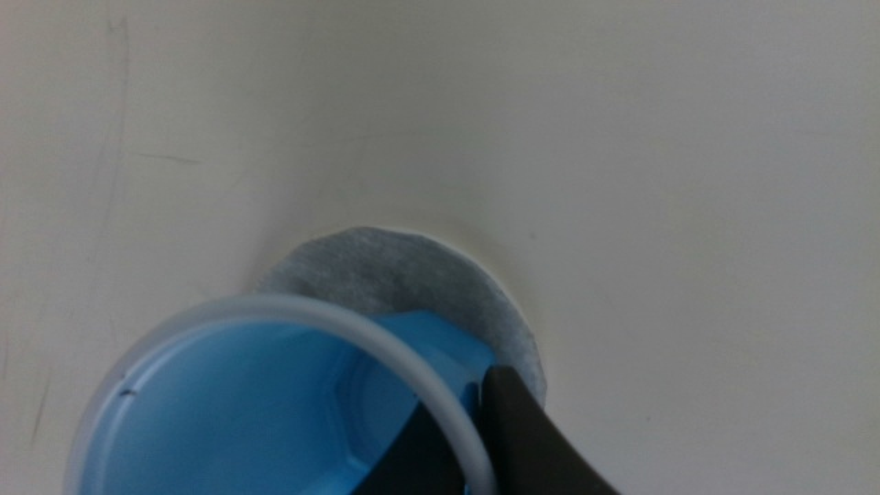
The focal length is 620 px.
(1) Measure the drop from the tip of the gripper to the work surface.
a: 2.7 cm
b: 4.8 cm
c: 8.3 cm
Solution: b: 4.8 cm
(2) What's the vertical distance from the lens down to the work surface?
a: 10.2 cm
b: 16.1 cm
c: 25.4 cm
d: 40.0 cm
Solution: b: 16.1 cm
